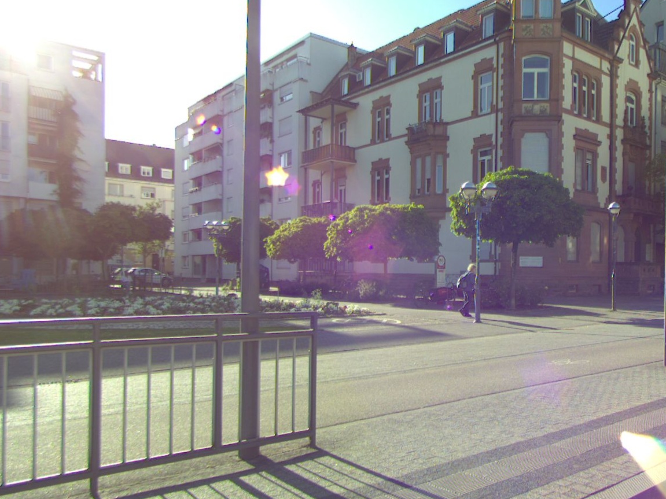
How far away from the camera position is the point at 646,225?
3352cm

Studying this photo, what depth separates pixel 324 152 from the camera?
134 ft

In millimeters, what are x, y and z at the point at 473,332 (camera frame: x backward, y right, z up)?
(-13248, 3328, -1897)

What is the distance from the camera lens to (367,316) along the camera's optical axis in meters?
16.5

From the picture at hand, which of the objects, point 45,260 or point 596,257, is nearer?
point 596,257

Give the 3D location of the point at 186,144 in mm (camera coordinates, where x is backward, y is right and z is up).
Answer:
(-70048, -16637, 11607)

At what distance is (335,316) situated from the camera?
16.7m

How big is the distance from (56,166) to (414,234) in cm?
3384

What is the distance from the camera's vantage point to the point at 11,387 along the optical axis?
801 cm

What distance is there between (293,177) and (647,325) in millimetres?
37554

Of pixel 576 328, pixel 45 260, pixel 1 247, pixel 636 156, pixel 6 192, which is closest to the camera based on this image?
pixel 576 328

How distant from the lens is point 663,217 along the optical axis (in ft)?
108

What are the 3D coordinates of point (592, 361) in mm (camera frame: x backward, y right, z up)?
(-7734, 3699, -1525)

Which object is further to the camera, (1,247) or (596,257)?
(1,247)

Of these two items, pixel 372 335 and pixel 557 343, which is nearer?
pixel 557 343

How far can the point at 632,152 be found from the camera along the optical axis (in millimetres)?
32540

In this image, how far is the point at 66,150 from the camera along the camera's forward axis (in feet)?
159

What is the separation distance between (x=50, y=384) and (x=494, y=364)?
19.3ft

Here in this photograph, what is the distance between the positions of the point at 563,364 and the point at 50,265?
164ft

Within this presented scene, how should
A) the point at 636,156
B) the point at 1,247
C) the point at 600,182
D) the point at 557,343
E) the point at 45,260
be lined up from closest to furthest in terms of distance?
the point at 557,343
the point at 600,182
the point at 636,156
the point at 1,247
the point at 45,260

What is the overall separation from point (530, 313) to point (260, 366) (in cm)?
1214

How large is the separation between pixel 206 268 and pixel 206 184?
853cm

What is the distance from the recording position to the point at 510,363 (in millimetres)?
7819
